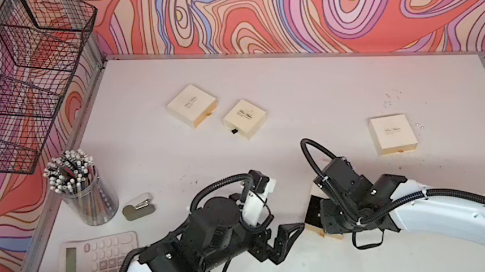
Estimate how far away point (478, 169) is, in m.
0.99
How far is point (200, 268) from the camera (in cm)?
61.4
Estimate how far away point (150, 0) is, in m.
1.11
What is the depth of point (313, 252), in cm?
87.1
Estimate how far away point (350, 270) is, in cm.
86.1
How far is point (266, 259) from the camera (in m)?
0.70
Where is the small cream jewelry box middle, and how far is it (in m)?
(244, 118), 1.043 m
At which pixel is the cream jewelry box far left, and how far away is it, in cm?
(193, 104), 106.5 cm
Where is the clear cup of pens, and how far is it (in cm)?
(74, 177), 77.6 cm
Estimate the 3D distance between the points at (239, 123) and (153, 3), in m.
0.41
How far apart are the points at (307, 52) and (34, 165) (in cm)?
79.9
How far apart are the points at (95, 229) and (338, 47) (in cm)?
80.3
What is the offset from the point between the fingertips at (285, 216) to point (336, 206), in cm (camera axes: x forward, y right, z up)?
1.3, 10.0, 1.5
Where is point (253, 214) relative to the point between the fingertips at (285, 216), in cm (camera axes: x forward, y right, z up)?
-9.4, -5.5, 3.1
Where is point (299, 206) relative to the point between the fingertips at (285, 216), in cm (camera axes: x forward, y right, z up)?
12.8, 3.3, -1.5
